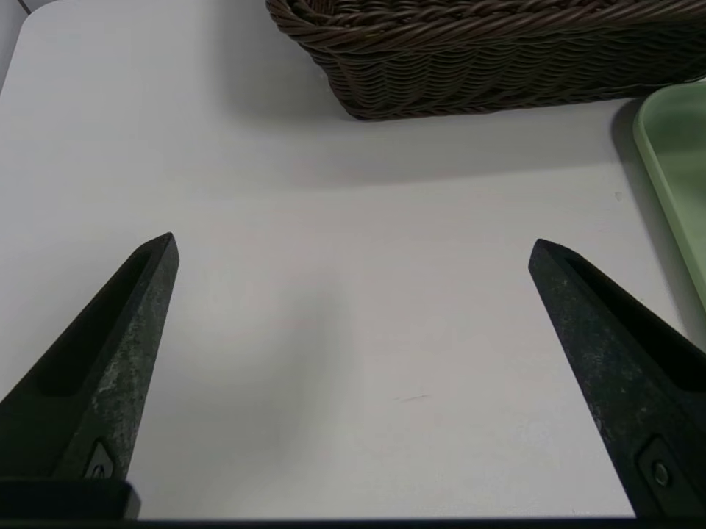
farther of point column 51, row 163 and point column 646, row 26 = point column 51, row 163
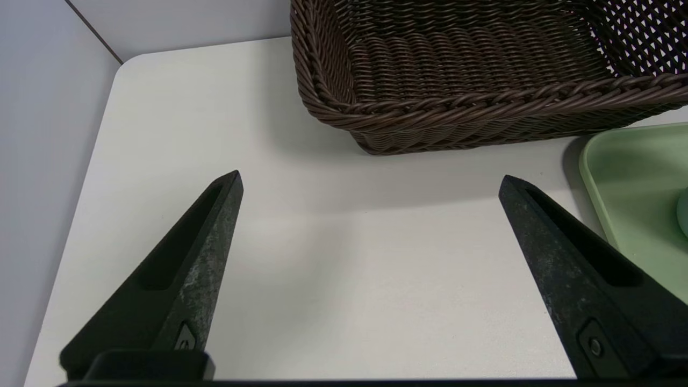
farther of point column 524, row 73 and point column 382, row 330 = point column 524, row 73
